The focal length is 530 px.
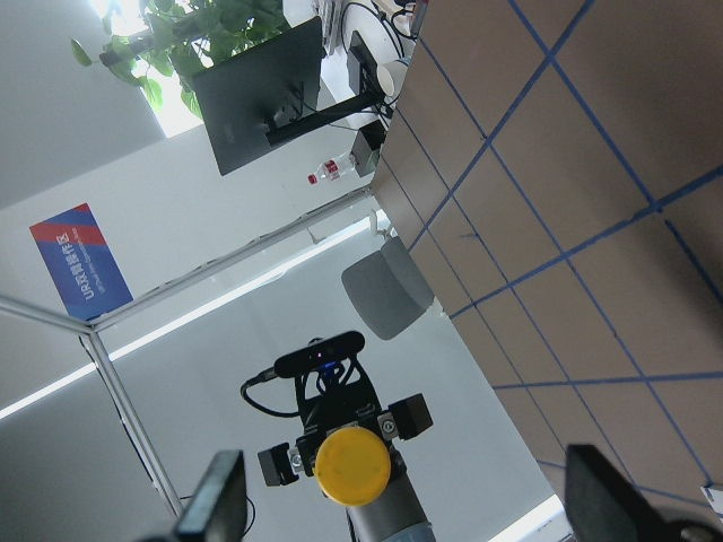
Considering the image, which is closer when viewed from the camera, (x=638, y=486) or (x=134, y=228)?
(x=638, y=486)

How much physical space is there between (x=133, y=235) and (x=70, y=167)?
18.67 inches

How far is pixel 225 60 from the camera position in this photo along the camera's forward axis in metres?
1.13

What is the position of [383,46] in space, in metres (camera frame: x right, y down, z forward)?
(0.046, -0.530, 1.241)

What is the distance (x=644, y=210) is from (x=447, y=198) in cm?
53.3

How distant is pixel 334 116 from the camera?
54.81 inches

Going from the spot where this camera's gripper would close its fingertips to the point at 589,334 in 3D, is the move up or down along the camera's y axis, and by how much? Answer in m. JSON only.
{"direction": "down", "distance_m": 0.057}

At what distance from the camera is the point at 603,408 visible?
1031 millimetres

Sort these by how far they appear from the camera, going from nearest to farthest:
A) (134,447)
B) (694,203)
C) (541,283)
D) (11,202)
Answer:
1. (694,203)
2. (541,283)
3. (134,447)
4. (11,202)

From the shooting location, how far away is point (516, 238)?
3.290 ft

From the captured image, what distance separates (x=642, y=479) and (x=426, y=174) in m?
0.78

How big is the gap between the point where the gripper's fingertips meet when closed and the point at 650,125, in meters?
0.60

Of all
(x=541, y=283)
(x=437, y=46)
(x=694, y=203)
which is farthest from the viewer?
(x=541, y=283)

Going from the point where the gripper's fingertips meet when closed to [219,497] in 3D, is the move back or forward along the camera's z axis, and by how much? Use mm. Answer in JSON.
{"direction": "back", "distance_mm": 39}

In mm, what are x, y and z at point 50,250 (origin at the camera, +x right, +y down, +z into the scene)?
(-1537, -103, 2569)

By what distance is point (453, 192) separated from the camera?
3.739ft

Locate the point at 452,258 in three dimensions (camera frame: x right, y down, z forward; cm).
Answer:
(22.4, -3.3, 132.8)

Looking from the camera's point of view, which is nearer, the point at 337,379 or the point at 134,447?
the point at 337,379

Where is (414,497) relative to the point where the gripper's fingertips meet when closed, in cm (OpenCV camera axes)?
(4.2, 18.4, 40.1)

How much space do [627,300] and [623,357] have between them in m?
0.14

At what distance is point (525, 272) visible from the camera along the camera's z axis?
103.7 centimetres

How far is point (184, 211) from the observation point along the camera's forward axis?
8.819 feet

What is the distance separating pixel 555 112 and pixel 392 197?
77.8 cm

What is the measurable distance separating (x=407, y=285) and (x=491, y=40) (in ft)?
5.56

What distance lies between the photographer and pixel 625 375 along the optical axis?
911 millimetres

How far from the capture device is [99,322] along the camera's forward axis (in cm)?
147.8

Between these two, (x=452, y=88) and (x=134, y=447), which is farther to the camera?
(x=134, y=447)
